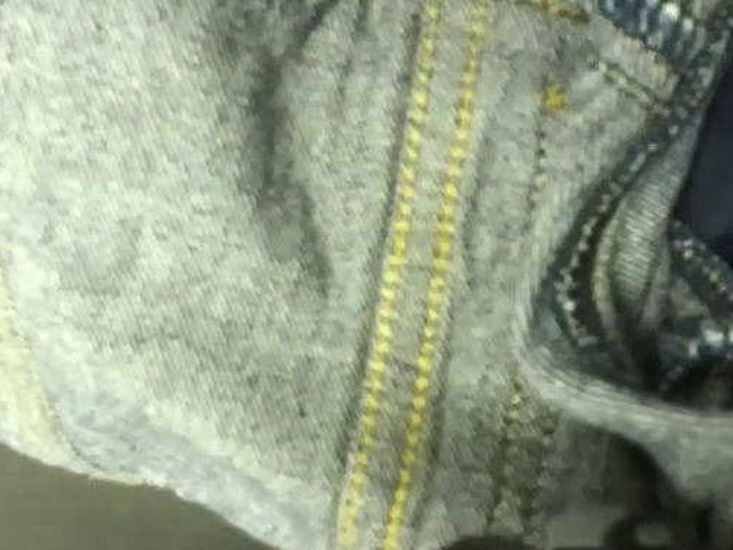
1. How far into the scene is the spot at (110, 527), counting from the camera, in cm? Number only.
265.9
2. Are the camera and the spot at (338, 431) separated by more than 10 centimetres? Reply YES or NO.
YES
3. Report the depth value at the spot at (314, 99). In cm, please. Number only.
18.7
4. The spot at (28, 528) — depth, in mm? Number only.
2655
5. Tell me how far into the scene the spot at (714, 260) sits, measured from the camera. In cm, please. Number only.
15.9
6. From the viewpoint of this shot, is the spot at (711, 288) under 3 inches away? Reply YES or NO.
NO
